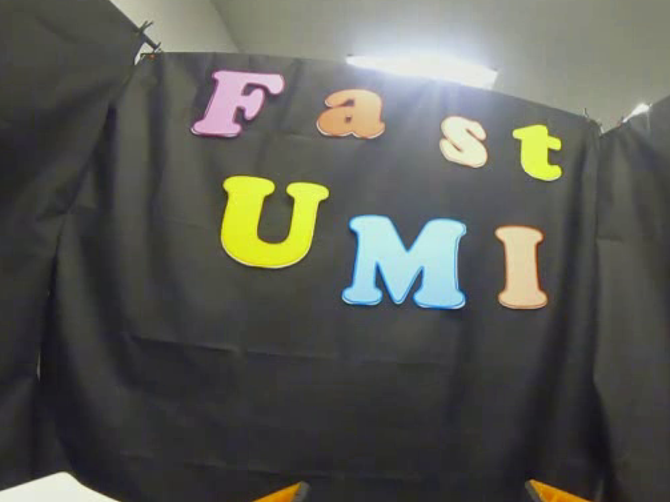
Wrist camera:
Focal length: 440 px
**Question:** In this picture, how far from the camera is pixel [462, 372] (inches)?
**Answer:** approx. 45.2 in

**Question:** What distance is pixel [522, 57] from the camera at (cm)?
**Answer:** approx. 302.7 cm

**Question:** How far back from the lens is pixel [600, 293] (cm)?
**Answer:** approx. 108.4 cm

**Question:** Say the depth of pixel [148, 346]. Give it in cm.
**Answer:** approx. 116.9 cm

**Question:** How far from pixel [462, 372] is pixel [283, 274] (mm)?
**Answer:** approx. 615 mm

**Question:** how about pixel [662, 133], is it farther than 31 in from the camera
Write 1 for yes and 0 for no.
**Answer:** 1

